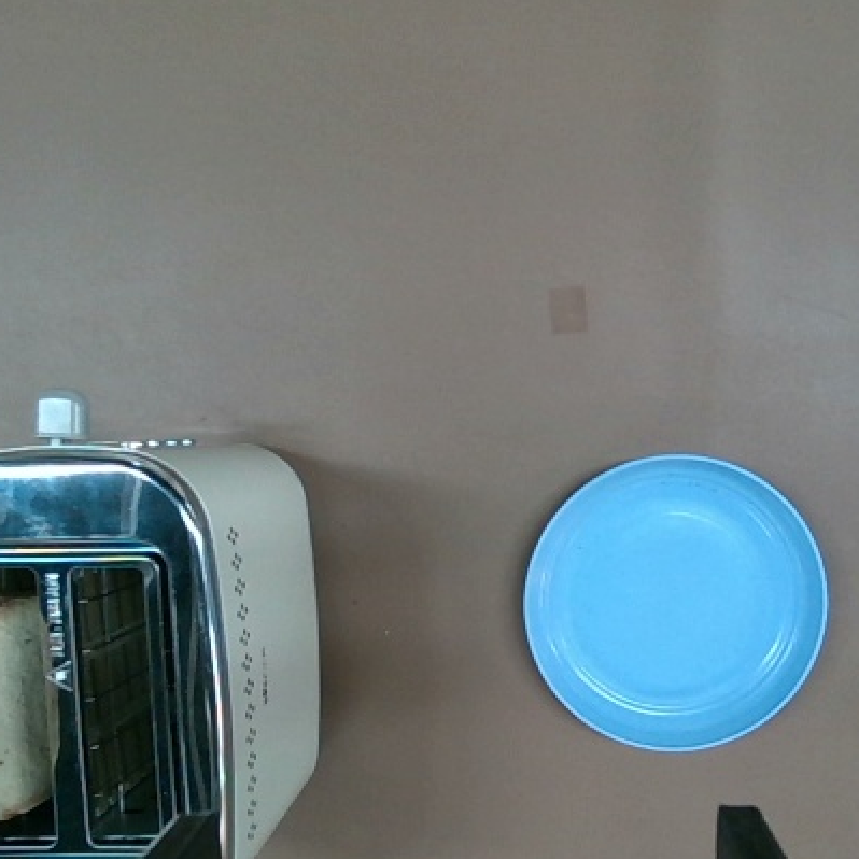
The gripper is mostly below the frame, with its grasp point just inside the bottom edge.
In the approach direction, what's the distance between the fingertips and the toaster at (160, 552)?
approximately 22.8 cm
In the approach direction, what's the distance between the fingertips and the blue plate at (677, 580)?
approximately 39.9 cm
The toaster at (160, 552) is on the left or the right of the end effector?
left
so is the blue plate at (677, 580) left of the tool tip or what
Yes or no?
no
